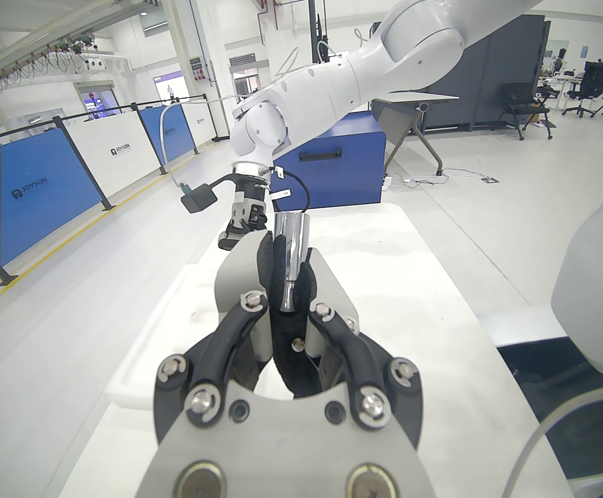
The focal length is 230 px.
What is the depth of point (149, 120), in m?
3.791
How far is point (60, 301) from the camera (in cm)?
156.1
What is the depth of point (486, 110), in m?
3.437
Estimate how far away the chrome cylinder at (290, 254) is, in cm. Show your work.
Real span ≈ 5.6 cm
Edge pixels: (288, 311), (292, 211)
Apparent span = √((292 - 288)² + (311 - 211)²) = 100 px
Depth = focal length · real span / apparent span = 230 · 5.6 / 100 = 12.9 cm
